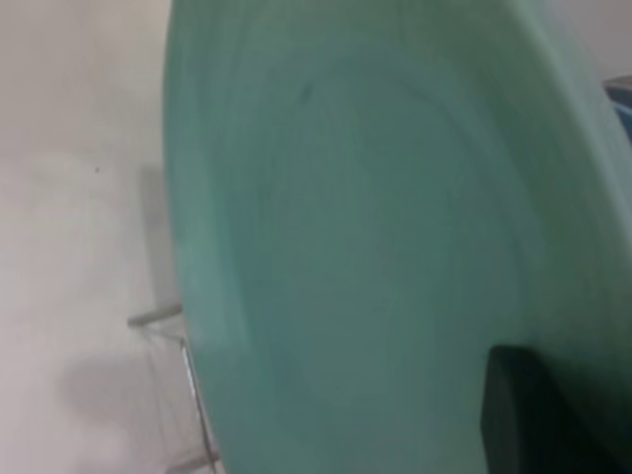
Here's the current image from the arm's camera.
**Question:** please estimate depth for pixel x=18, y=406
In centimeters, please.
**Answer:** 30.7 centimetres

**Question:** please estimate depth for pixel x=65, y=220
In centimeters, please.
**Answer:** 33.2 centimetres

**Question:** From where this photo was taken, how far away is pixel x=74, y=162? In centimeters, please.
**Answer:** 33.9 centimetres

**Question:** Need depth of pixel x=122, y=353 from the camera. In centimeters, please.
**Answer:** 33.1 centimetres

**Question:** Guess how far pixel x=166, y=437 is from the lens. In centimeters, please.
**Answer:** 33.2 centimetres

